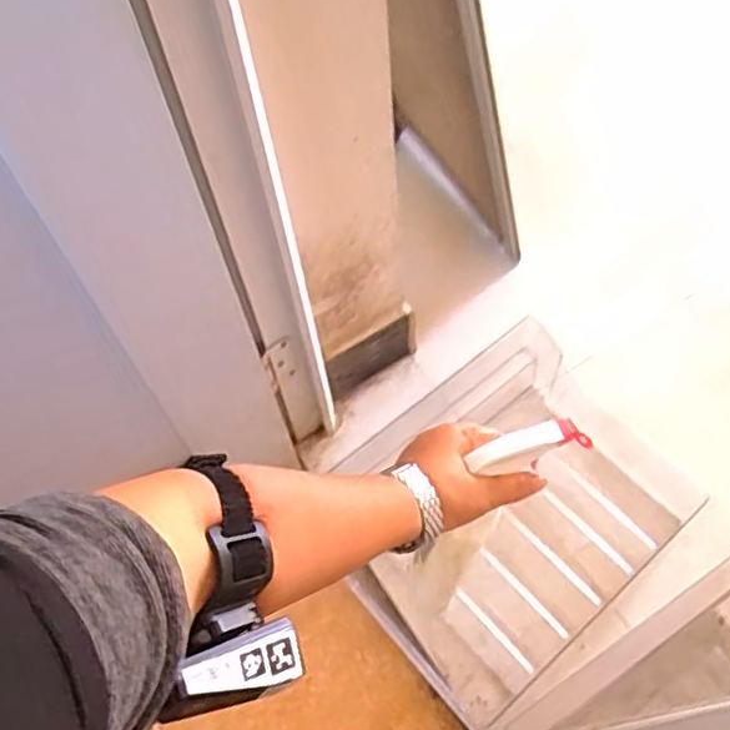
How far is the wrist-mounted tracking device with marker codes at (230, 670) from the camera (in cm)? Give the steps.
Endpoints: (160, 712), (304, 663)
True size ≈ 7.3 cm
Size in the image = sqrt((304 - 160)^2 + (712 - 663)^2) = 152 px
Focal length ≈ 710 px
Depth = focal length * true size / size in the image = 710 * 7.3 / 152 = 34.1 cm
